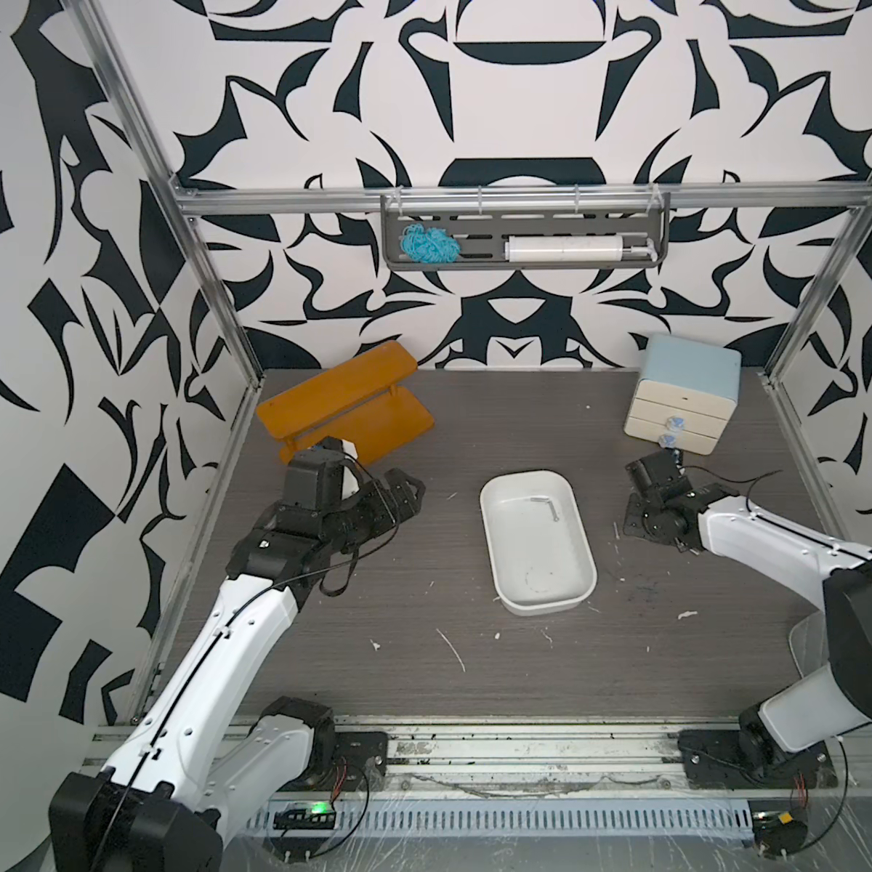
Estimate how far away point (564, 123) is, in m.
0.87
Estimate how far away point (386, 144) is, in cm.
89.2
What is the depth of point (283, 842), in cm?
69.3
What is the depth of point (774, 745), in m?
0.64
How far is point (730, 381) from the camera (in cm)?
99.2
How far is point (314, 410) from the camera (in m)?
1.00
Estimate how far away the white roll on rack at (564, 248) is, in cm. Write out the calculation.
Actual span ≈ 19.5 cm
Opposite edges: (505, 248), (623, 248)
Span in the image = 623 − 505 = 118 px
Focal length ≈ 550 px
Depth = focal length × actual span / span in the image = 550 × 19.5 / 118 = 90.9 cm
